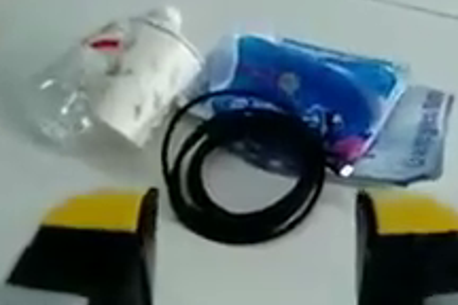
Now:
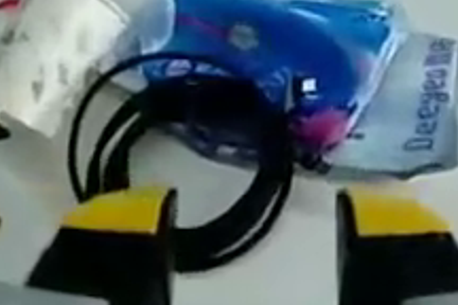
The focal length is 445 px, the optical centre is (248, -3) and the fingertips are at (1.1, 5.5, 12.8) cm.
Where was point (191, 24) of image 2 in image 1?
[250, 71]
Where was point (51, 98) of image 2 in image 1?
[146, 118]
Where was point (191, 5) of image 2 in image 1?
[251, 57]
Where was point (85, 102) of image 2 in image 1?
[172, 125]
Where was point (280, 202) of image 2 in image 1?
[315, 197]
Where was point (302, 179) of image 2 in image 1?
[331, 183]
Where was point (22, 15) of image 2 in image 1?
[124, 55]
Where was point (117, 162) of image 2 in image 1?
[194, 167]
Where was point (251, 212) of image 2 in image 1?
[295, 203]
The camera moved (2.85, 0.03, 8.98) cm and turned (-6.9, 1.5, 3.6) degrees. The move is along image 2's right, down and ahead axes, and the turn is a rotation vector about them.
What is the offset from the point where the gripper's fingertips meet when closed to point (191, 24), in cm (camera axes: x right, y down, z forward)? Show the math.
In image 1: (250, 71)
Lens distortion: small
Corrected for the turn = (250, 71) rotated by (6.9, -1.5, -3.6) degrees = (241, 17)
Disparity in x = 241 - 191 = 50 px
Pixels from centre = 241 - 248 = -7 px
Depth = (focal length × move right - pixels from centre × move ahead) / disparity = (445 × 2.85 - (-7) × 8.98) / 50 = (1268.25 - (-62.86)) / 50 = 1331.11 / 50 = 26.6 cm
Right of the camera = (x - centre x) × depth / focal length = (191 - 248) × 26.6 / 445 = -3.4 cm
Down from the camera = (y - centre y) × depth / focal length = (24 - (-3)) × 26.6 / 445 = 1.6 cm
Offset = (right, down, depth) - fingertips = (-3.4, 1.6, 26.6) - (1.1, 5.5, 12.8) = (-4.5, -3.9, 13.8) cm
Would closing now pinch that exact spot? no
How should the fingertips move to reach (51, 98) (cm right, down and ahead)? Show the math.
In image 1: (146, 118)
Lens distortion: too large to triangulate
Depth by eye ≈ 21.4 cm
Right of the camera ≈ -10.3 cm
Down from the camera ≈ 5.3 cm
Offset = (right, down, depth) - fingertips = (-10.3, 5.3, 21.4) - (1.1, 5.5, 12.8) = (-11.4, -0.2, 8.6) cm
Would closing now pinch that exact spot? no
